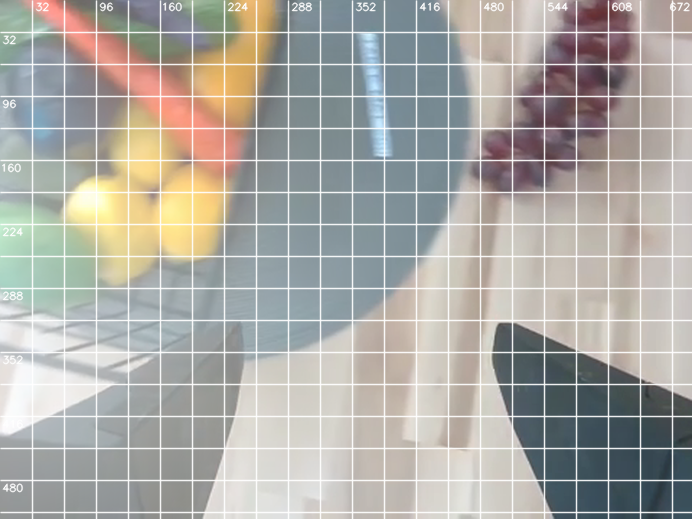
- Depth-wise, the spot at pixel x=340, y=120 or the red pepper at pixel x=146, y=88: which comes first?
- the red pepper at pixel x=146, y=88
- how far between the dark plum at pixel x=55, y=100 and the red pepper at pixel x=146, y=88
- 47 millimeters
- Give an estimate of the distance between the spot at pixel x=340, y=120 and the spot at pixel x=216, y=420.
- 287 millimeters
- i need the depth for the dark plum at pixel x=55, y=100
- 242 millimeters
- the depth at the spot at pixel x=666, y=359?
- 321 millimeters
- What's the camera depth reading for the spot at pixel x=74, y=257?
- 251 millimeters
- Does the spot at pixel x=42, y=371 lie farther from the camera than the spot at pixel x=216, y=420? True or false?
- true
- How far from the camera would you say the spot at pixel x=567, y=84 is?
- 316 millimeters
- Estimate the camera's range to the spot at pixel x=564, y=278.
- 328 millimeters
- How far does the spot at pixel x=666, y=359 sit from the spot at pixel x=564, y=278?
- 87 millimeters
